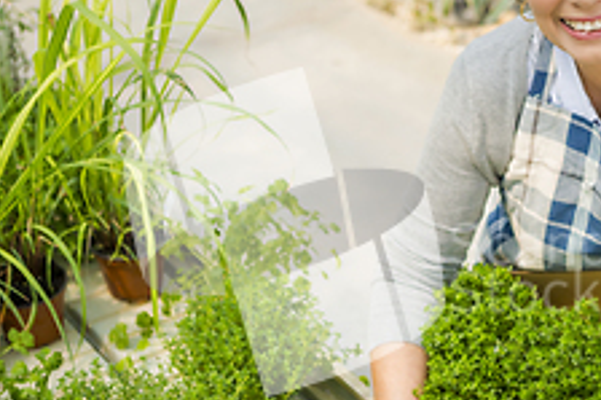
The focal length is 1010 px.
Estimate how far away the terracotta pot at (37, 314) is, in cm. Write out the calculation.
Edges: (56, 277), (55, 341)
Real span ≈ 13.1 cm
Span in the image = √((56 - 55)² + (341 - 277)²) = 64 px
Depth = focal length × real span / span in the image = 1010 × 13.1 / 64 = 206.7 cm
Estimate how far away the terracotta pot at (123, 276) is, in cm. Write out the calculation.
Edges: (96, 256), (150, 299)
Real span ≈ 14.7 cm
Span in the image = √((150 - 96)² + (299 - 256)²) = 69 px
Depth = focal length × real span / span in the image = 1010 × 14.7 / 69 = 215.2 cm
